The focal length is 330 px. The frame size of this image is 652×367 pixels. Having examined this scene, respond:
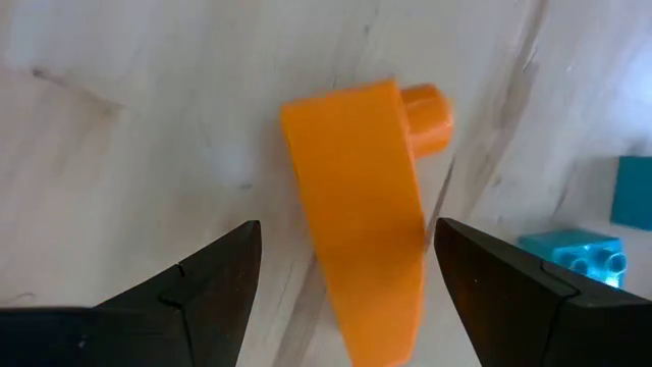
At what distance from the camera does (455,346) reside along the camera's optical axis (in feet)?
0.49

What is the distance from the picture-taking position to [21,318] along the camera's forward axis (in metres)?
0.03

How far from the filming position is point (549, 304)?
6.0 cm

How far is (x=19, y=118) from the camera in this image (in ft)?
0.39

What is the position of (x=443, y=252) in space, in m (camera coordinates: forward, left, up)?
(0.100, -0.036, -0.021)

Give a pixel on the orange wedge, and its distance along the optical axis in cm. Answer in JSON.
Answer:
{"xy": [363, 204], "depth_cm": 10.5}

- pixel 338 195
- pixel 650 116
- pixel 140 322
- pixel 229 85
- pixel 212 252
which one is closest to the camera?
pixel 140 322

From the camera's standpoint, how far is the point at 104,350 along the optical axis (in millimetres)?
39

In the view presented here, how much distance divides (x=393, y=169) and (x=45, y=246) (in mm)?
131

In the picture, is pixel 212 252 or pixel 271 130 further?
pixel 271 130

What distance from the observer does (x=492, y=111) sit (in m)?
0.14

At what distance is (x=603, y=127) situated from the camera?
0.487 feet

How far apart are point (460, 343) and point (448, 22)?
139 mm

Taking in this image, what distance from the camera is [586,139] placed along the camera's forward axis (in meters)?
0.15

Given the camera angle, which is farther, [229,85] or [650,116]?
[650,116]

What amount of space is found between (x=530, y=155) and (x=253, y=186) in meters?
0.12

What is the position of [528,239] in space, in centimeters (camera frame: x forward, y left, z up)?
(14.3, -8.9, -2.4)

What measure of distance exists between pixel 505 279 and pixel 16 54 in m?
0.17
